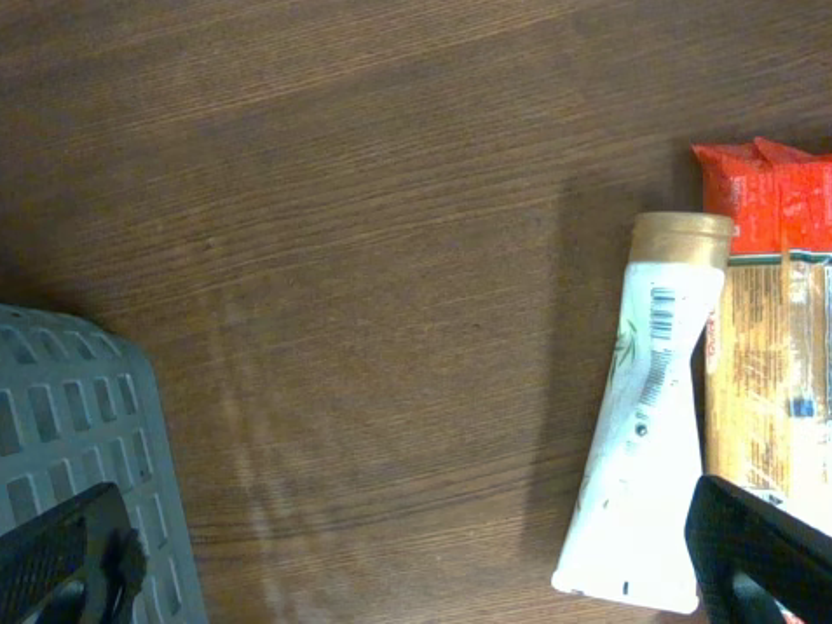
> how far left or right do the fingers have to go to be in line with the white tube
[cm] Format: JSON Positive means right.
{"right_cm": 11.7}
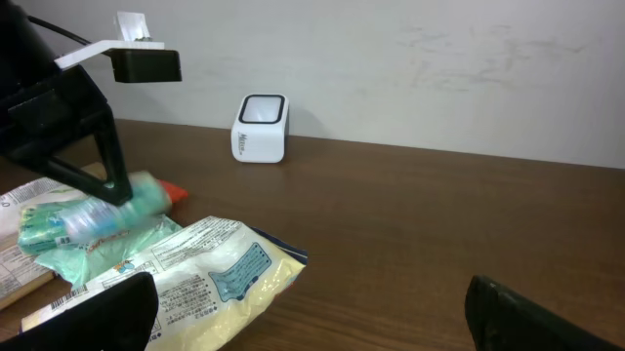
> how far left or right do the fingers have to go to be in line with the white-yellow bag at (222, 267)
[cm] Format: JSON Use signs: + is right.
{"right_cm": -8.3}
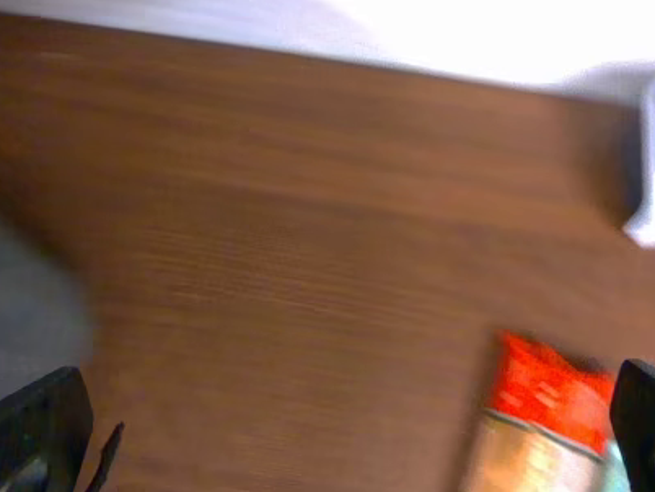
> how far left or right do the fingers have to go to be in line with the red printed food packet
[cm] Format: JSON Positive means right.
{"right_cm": 14.0}
